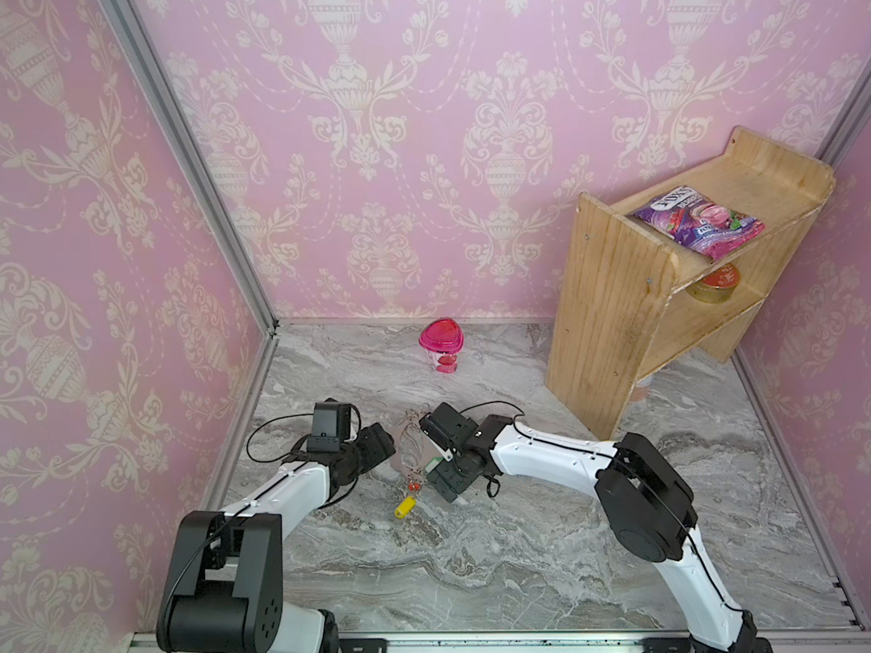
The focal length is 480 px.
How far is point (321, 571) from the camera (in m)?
0.84
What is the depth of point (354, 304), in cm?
123.7
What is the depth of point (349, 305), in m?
1.24
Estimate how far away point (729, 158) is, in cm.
91.5
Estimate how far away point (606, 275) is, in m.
0.76
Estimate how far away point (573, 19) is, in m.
0.77
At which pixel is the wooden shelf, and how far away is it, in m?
(630, 306), 0.754 m
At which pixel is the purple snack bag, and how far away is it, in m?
(691, 219), 0.731 m
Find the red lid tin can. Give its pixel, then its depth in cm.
(717, 287), 94.9 cm
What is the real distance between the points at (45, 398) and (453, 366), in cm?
70.8
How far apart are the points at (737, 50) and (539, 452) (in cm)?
74.8
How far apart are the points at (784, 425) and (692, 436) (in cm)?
23.3
